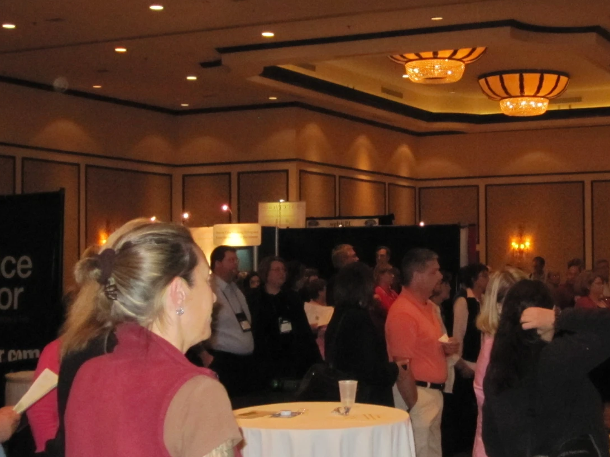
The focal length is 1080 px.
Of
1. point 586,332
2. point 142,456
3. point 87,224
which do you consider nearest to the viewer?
point 142,456

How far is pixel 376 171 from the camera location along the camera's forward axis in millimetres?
17987

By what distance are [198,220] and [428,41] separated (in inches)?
246

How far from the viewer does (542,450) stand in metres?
2.99

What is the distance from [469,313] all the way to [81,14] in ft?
15.7

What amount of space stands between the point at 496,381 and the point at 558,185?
51.7 ft

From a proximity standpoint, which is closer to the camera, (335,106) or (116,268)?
(116,268)

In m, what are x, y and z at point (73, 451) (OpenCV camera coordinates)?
(-0.40, 0.39, 1.93)

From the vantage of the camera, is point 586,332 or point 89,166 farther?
point 89,166

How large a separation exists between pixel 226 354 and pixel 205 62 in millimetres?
6647

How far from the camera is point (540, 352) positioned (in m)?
2.99

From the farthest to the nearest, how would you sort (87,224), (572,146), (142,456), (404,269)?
(572,146), (87,224), (404,269), (142,456)

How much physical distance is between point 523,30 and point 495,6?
3.20 feet

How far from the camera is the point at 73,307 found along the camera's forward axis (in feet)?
7.12

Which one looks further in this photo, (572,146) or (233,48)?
(572,146)

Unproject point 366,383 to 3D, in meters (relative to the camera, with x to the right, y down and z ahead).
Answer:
(0.32, 0.80, 5.54)

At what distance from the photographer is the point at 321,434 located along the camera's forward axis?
450cm

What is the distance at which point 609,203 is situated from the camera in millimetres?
17891

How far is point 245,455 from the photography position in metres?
4.59

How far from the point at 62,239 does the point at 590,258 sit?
564 inches

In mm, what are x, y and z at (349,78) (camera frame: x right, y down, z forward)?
(655, -2202, 15905)

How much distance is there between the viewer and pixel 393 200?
18792 mm

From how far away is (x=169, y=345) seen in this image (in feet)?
6.18
